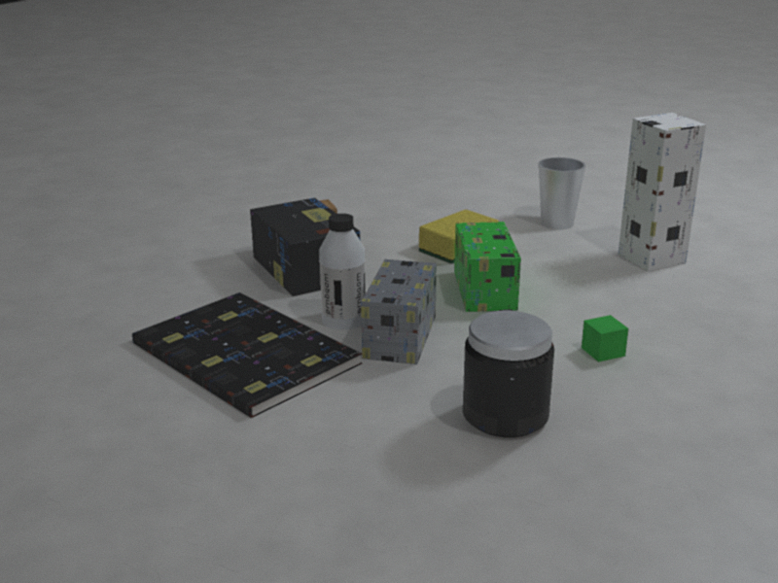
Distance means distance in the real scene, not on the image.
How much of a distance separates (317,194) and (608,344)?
0.684m

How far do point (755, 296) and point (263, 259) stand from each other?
66.5 centimetres

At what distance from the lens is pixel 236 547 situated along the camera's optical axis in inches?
30.92

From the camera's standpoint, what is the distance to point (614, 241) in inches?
54.71

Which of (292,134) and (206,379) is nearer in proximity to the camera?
(206,379)

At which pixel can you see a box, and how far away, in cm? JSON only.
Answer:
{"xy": [486, 266], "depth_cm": 115.5}

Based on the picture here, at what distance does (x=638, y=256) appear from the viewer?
1.301 meters

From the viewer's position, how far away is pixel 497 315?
945 millimetres

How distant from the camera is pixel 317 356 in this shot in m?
1.054

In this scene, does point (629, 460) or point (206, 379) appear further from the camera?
point (206, 379)

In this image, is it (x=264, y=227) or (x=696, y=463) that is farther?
(x=264, y=227)

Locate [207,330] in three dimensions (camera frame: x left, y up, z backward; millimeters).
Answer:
(217, -47, -1111)

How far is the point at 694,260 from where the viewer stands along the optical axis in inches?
52.08

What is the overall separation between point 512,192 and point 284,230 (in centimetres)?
50.6

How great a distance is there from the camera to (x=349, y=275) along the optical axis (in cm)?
110.9

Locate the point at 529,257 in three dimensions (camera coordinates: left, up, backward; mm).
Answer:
(-203, 50, -1339)

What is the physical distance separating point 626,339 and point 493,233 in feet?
0.806

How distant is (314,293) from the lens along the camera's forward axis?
48.51 inches
